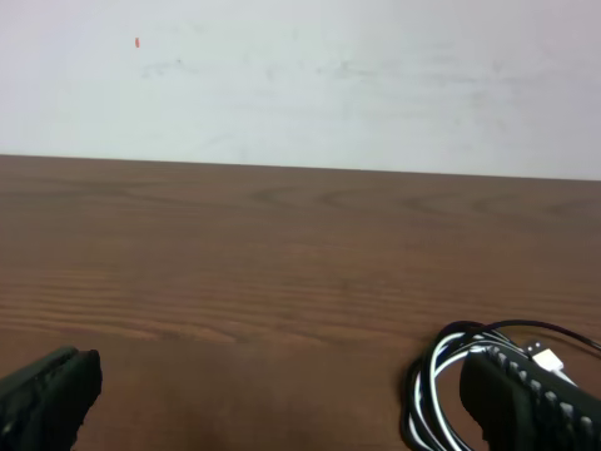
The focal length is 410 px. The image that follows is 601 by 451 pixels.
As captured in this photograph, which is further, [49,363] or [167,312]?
[167,312]

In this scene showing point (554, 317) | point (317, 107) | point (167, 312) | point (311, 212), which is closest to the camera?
point (167, 312)

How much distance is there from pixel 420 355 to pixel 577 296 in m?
0.19

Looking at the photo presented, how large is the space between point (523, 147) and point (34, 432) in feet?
2.21

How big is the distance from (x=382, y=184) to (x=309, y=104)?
0.498ft

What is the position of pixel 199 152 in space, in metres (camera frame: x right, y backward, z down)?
(-0.150, -0.599, -0.109)

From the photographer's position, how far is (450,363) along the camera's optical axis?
302mm

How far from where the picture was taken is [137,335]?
31.6cm

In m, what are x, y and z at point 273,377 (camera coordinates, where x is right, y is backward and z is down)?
(-0.020, -0.292, 0.109)

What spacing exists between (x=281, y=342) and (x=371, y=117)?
0.37 meters

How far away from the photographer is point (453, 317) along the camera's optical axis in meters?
0.36

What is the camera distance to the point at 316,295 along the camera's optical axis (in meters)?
0.37

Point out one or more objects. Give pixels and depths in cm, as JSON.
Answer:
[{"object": "white wall", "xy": [382, 75], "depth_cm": 54.9}]

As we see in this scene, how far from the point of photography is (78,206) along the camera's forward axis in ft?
1.57

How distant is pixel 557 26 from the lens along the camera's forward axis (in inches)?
20.77

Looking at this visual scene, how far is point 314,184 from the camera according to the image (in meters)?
0.57

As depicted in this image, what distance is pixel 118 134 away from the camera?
582mm

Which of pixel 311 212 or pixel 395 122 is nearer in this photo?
pixel 311 212
